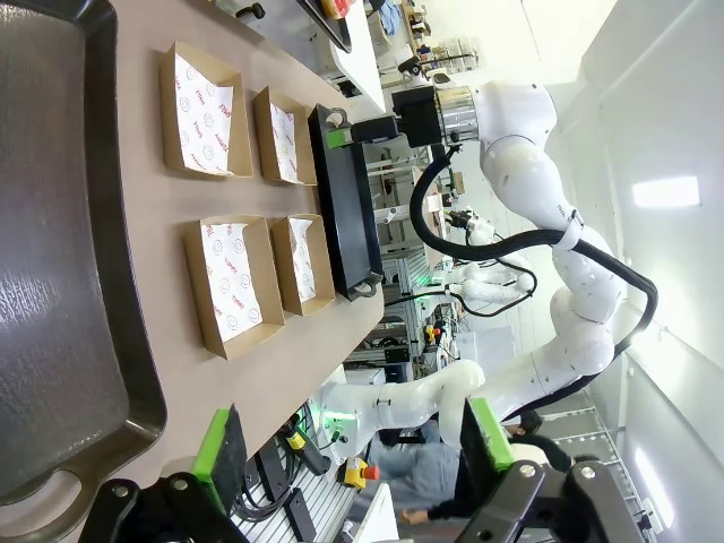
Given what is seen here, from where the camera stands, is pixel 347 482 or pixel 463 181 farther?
pixel 463 181

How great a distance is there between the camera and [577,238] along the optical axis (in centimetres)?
52.6

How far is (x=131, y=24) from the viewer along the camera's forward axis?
12.42 inches

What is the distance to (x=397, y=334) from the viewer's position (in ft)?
8.555

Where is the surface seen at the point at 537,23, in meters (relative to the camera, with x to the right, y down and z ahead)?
(1.748, -2.515, 3.251)

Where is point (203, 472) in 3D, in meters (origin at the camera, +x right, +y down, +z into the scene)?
(-0.042, 0.051, 0.094)

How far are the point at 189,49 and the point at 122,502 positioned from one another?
448mm

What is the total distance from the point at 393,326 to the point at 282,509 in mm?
1918

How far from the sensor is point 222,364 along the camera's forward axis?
1.390ft

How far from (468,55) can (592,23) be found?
1376 mm

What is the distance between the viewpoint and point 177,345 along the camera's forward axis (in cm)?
36.2

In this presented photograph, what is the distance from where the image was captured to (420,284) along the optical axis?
8.811 feet

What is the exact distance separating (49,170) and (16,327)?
0.389 feet

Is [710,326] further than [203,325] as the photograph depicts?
Yes

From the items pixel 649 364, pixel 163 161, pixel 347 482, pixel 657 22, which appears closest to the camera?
pixel 163 161

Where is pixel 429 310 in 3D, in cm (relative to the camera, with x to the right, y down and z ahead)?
(44.8, 22.2, 268.2)

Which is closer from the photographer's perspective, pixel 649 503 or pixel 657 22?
pixel 649 503

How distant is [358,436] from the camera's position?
96.5cm

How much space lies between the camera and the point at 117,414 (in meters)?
0.276

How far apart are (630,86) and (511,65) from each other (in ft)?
4.759

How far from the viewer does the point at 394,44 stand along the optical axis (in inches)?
146.25

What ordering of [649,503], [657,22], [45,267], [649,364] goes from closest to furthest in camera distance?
[45,267] → [649,503] → [657,22] → [649,364]

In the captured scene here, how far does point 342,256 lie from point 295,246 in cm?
15.4
